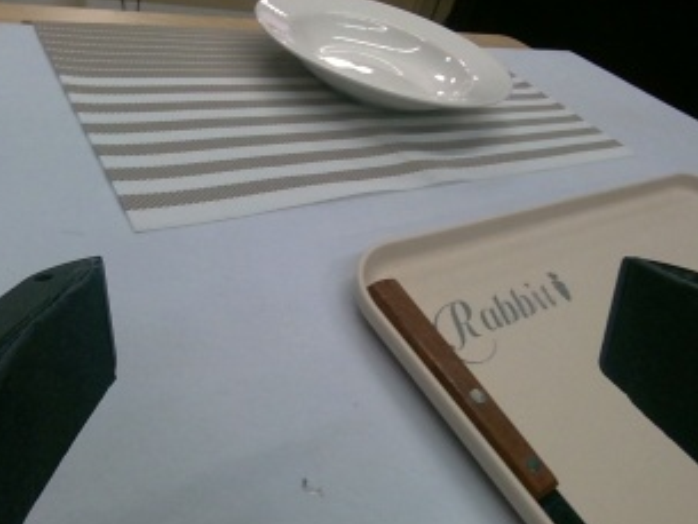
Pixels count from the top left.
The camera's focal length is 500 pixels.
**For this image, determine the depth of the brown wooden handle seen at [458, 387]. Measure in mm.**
Somewhere near 186 mm.

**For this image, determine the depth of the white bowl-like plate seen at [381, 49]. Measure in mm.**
Somewhere near 457 mm.

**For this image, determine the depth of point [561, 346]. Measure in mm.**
Somewhere near 238 mm.

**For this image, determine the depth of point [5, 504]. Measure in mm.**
Somewhere near 57 mm.

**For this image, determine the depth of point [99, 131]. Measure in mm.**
Somewhere near 258 mm.

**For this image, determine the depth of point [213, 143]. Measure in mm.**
Somewhere near 283 mm.

